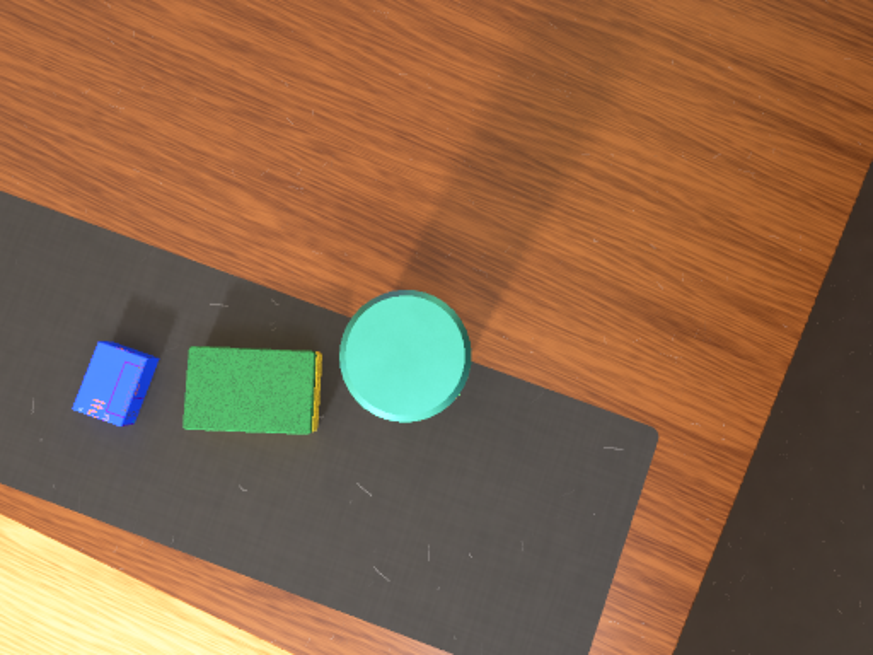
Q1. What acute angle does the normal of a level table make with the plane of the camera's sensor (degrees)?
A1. 86 degrees

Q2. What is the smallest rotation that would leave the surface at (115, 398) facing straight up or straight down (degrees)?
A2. 0 degrees

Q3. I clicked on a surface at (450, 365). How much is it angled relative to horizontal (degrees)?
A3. 0 degrees

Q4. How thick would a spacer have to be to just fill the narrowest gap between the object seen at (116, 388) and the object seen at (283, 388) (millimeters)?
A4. 33 mm

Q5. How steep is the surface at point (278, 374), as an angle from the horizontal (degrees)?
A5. 0 degrees

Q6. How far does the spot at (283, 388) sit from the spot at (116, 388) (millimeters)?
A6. 124 mm

